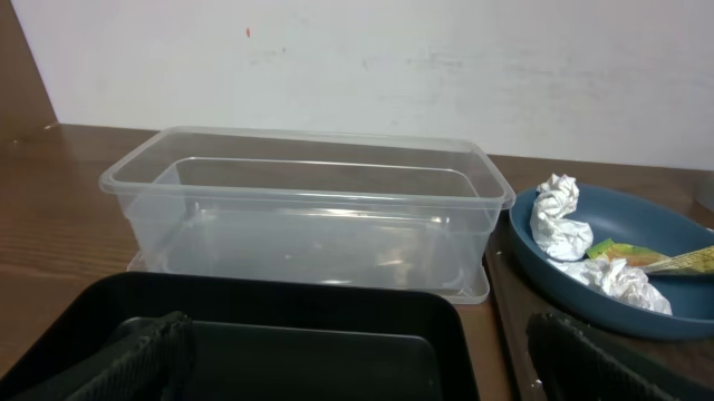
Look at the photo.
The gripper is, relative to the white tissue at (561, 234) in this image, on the left.
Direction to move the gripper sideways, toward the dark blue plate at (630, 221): right.
